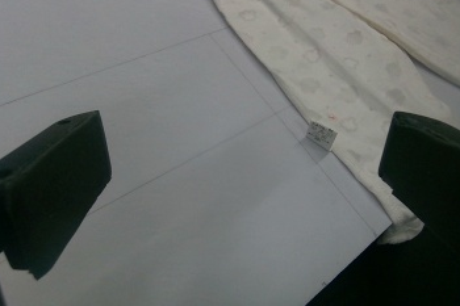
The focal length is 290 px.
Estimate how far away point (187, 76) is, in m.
0.217
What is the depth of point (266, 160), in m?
0.195
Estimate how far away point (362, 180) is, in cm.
19.8
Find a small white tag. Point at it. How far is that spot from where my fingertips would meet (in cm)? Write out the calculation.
Where the fingertips would meet: pixel (237, 136), depth ≈ 10.8 cm
Small white tag: pixel (320, 133), depth ≈ 19.7 cm
Ahead = object depth - fingertip depth = 19.7 - 10.8 = 8.9 cm
Right of the fingertips ≈ 6.1 cm
Down from the fingertips ≈ -0.6 cm
Total distance = √(ahead² + right² + down²) = √(8.9² + 6.1² + (-0.6)²) = 10.8 cm
